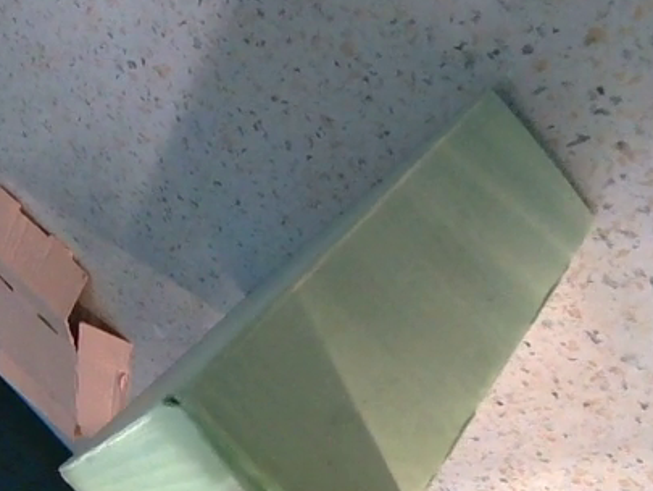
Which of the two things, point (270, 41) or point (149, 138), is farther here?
point (149, 138)

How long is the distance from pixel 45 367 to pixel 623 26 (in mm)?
476

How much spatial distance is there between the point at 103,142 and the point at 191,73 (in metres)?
0.080

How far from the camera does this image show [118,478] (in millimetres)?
131

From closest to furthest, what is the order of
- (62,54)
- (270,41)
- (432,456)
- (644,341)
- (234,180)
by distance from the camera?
(432,456) < (644,341) < (270,41) < (234,180) < (62,54)

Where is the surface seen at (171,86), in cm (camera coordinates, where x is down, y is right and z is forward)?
(-5.5, -5.4, 22.4)

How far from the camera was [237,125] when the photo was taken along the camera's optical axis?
0.212 meters

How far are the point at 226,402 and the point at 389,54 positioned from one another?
0.348 feet

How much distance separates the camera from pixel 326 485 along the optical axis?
0.089 metres

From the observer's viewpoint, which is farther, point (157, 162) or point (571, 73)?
point (157, 162)

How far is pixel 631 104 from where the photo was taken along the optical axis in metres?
0.132

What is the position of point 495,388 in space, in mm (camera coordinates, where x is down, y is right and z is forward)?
(46, 55, 202)

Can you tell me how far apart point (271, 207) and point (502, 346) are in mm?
126

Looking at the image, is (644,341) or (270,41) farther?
(270,41)

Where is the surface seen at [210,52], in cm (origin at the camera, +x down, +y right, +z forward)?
(-6.0, -3.6, 20.1)

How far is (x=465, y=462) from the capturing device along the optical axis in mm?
235

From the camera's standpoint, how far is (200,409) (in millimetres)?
85

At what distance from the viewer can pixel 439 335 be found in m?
0.107

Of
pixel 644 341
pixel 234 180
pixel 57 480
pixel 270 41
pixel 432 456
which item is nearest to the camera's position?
pixel 432 456

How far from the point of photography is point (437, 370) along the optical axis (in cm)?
10.5

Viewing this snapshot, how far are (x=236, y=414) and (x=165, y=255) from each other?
219 millimetres

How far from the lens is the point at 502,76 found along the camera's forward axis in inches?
5.76

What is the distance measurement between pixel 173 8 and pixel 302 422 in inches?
6.12
